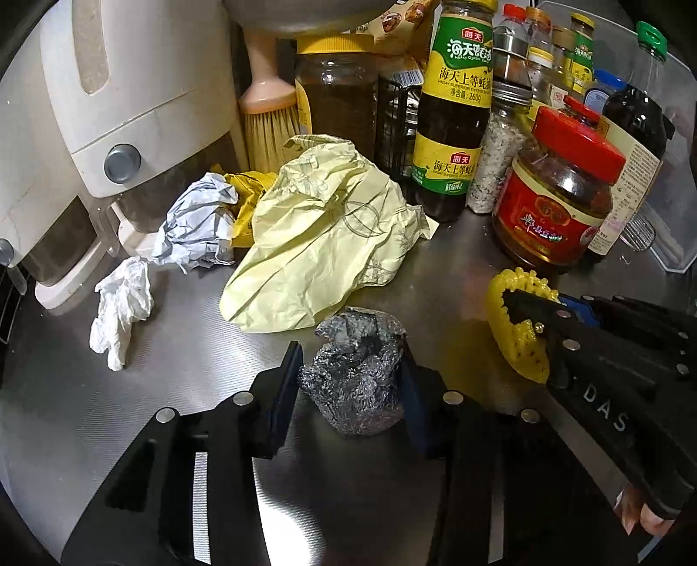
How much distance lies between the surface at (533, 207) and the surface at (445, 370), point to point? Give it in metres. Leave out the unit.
0.114

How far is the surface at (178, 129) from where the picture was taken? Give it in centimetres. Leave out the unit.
11.7

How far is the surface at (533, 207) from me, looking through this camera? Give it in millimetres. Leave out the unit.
131

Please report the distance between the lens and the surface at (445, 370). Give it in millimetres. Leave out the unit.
114

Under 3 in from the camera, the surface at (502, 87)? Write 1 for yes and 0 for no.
0

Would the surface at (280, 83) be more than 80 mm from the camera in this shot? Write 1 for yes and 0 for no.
1

